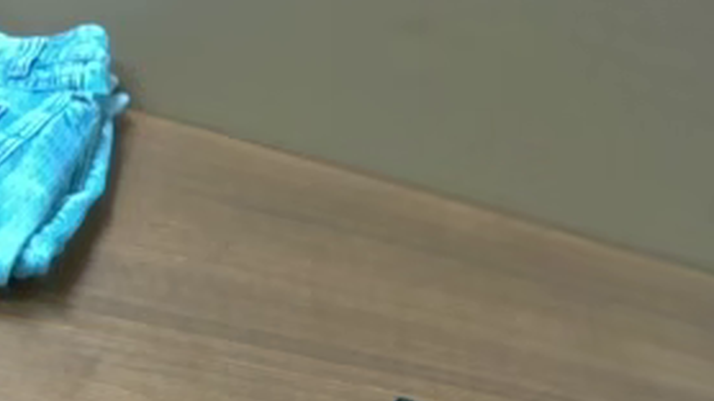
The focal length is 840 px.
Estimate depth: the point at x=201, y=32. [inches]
About 22.9 inches.
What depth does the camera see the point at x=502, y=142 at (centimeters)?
About 60.4 centimeters.
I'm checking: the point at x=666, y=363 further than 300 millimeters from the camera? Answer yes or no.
Yes.
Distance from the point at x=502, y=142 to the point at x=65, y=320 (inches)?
About 13.3 inches.
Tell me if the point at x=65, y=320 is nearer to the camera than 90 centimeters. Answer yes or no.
Yes.
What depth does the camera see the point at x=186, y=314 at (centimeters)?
About 41.2 centimeters.
